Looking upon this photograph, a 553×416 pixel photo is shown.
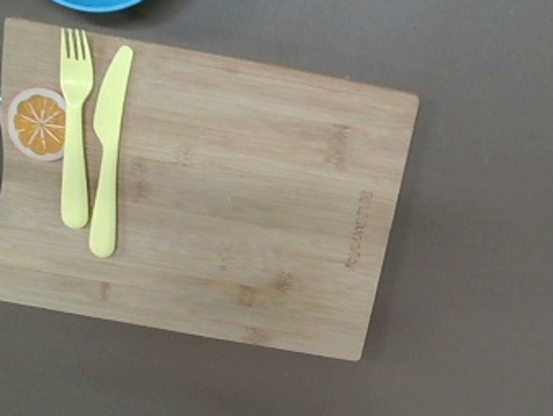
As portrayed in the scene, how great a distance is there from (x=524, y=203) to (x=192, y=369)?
33.0 cm

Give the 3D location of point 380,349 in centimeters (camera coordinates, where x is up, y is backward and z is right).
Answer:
(-12.9, -56.8, 9.5)

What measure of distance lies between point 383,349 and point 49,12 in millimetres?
398

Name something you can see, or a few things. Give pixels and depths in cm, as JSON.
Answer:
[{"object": "wooden cutting board", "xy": [215, 192], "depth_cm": 52.8}, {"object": "yellow fork", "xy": [77, 128], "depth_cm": 51.6}]

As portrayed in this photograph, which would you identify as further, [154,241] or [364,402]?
[364,402]

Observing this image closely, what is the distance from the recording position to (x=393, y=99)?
1.658ft

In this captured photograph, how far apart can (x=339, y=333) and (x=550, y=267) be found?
19.5 cm

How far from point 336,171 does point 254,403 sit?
23.3 cm

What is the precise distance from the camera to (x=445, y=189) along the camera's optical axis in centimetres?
53.3

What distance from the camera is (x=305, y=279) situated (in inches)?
21.35

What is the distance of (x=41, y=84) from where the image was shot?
1.688 ft

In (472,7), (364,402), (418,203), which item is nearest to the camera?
(472,7)

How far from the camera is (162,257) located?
543 mm

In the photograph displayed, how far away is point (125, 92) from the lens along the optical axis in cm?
51.0

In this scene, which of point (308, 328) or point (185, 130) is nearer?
point (185, 130)

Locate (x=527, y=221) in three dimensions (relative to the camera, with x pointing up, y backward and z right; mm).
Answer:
(-12, -536, 217)

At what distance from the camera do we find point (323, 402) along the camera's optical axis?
58.3 centimetres

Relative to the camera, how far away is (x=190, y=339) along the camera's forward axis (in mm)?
574
